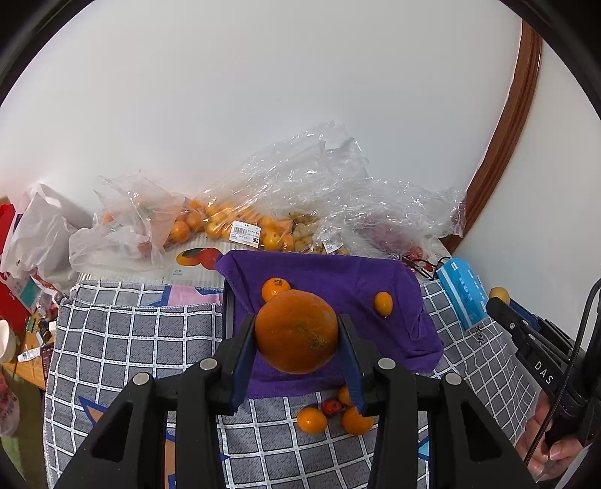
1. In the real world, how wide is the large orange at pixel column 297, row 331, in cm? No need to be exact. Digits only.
4
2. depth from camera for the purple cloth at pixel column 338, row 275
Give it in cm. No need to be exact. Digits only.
40
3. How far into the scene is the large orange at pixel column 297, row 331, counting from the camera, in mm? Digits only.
95
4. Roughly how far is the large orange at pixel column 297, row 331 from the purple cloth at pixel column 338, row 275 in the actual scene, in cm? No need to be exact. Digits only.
31
